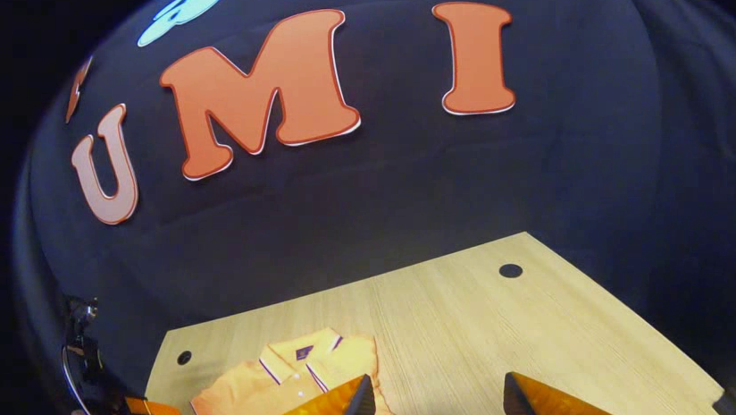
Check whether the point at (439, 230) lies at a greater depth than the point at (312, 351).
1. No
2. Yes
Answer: 2
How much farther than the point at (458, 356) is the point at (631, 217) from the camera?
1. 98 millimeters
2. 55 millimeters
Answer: 1
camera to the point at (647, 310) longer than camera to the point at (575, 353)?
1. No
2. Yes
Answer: 2
